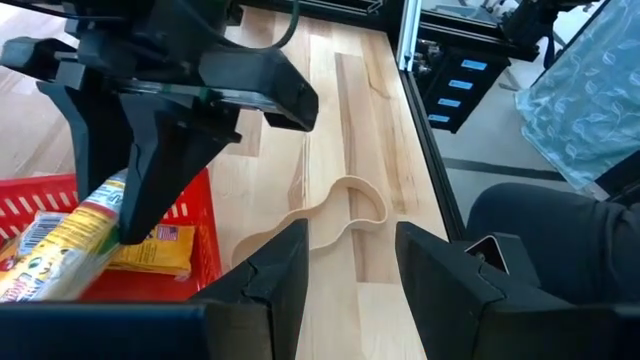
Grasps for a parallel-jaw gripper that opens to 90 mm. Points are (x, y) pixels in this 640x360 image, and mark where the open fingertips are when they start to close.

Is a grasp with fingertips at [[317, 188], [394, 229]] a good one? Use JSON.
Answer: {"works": true}

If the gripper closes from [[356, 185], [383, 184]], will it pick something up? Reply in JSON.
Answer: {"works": false, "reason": "finger_hits_object"}

